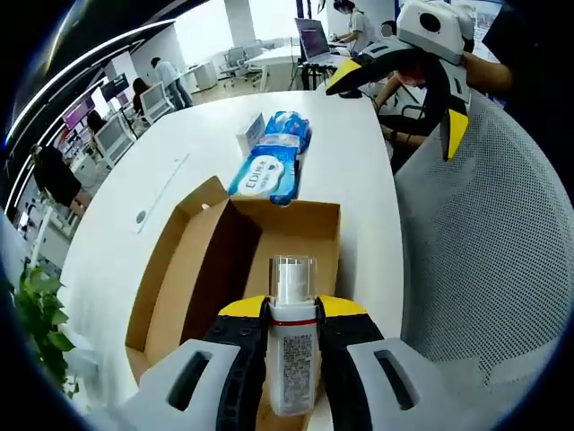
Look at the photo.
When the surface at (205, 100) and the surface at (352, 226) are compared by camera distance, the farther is the surface at (205, 100).
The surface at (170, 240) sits 30.4 cm from the camera.
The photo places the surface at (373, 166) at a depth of 38.8 cm.
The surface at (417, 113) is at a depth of 87.3 cm.
